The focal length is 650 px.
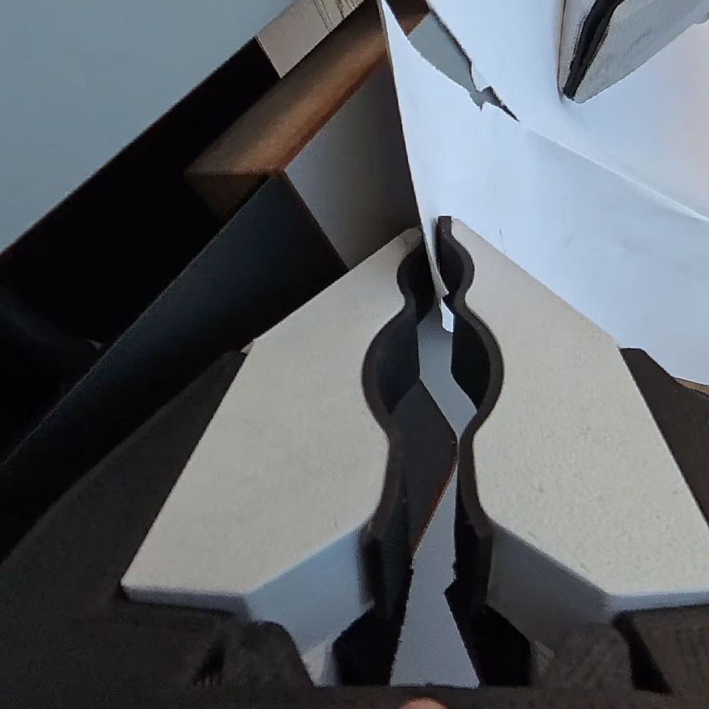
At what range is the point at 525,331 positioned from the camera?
97 mm

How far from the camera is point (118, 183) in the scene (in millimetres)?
103

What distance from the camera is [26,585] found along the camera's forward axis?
7.4 centimetres

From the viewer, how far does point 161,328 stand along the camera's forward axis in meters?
0.109

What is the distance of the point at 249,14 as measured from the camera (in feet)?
0.359

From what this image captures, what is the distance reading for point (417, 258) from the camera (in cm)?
11.9

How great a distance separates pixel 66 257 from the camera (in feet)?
0.325

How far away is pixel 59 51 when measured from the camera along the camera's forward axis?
90mm
